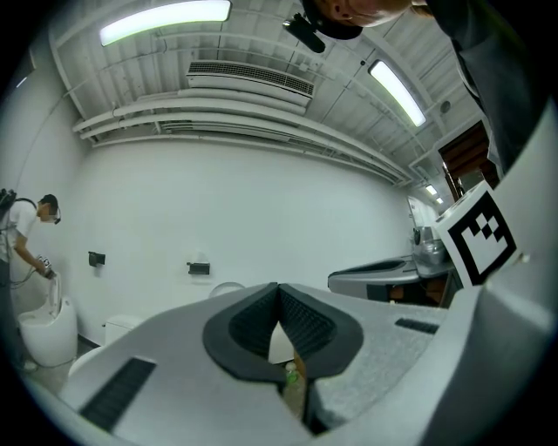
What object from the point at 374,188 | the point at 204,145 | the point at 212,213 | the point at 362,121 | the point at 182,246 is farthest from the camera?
the point at 374,188

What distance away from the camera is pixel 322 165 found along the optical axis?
1.916 meters

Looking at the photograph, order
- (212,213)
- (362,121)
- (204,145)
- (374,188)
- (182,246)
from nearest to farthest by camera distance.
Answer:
(182,246) → (212,213) → (204,145) → (362,121) → (374,188)

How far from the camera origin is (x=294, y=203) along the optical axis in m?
1.501

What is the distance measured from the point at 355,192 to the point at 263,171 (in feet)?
5.037

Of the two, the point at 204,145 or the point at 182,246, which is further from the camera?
the point at 204,145

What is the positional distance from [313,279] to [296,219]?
0.654 metres

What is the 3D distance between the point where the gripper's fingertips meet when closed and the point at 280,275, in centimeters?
116.0

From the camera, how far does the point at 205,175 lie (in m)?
1.275

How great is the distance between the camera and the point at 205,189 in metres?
1.228

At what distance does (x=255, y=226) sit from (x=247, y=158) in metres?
0.880

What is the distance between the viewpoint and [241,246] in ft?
3.825

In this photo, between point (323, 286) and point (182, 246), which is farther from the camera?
point (323, 286)

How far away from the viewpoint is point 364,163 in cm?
219.6

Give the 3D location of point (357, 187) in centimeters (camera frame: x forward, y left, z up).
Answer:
(203.6, -138.8, 59.2)

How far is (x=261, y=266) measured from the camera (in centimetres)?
115.5

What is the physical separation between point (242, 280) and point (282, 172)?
1302 millimetres

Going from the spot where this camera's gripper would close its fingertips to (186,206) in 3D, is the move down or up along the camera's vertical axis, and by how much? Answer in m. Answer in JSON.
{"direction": "up", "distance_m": 0.205}

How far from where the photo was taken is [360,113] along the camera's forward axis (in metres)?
1.474

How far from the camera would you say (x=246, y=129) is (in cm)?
146.5

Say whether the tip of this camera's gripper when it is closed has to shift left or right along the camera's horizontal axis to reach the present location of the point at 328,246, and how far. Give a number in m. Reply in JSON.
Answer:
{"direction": "right", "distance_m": 0.584}

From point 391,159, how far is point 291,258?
313.6 centimetres

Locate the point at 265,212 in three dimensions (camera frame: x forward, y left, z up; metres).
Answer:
(1.349, 0.119, 0.091)

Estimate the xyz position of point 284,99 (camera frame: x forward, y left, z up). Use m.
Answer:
(1.177, -0.088, 1.397)

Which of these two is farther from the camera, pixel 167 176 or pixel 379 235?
pixel 379 235

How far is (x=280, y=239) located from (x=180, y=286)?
999mm

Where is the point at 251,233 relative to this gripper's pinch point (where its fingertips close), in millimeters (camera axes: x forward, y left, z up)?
(1125, 251, -55)
